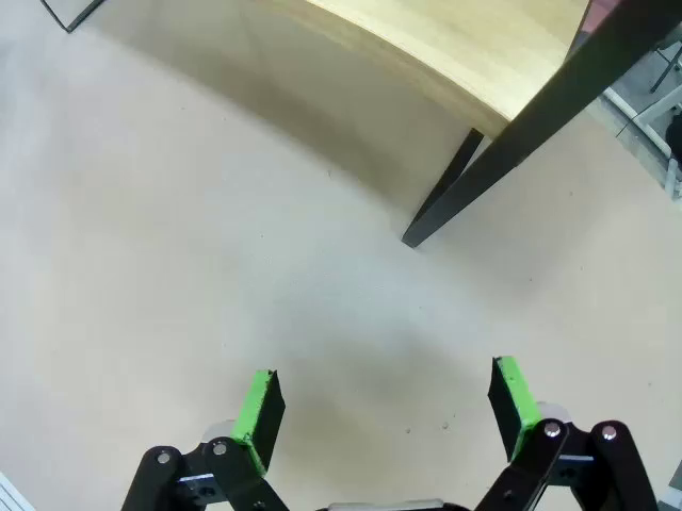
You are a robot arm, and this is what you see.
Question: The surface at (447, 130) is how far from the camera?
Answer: approximately 0.264m

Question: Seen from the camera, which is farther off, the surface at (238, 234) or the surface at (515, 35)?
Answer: the surface at (238, 234)

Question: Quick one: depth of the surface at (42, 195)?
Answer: approximately 0.250m

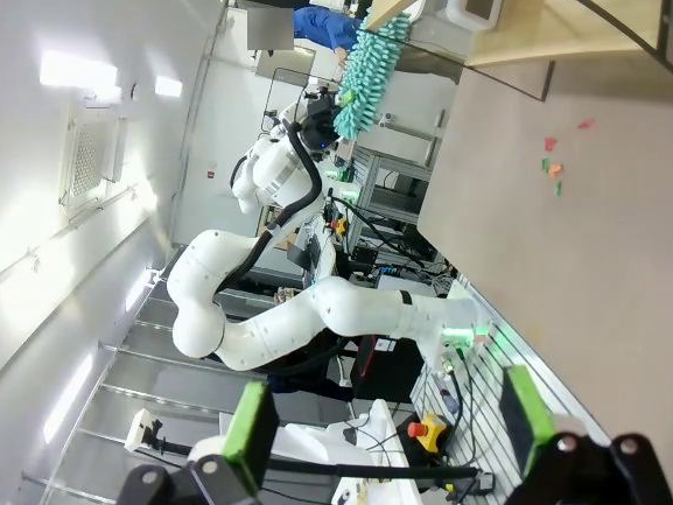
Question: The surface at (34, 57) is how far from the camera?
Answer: approximately 1.600m

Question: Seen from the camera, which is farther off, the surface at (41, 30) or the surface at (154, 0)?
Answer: the surface at (154, 0)

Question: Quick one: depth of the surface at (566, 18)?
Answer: approximately 0.371m

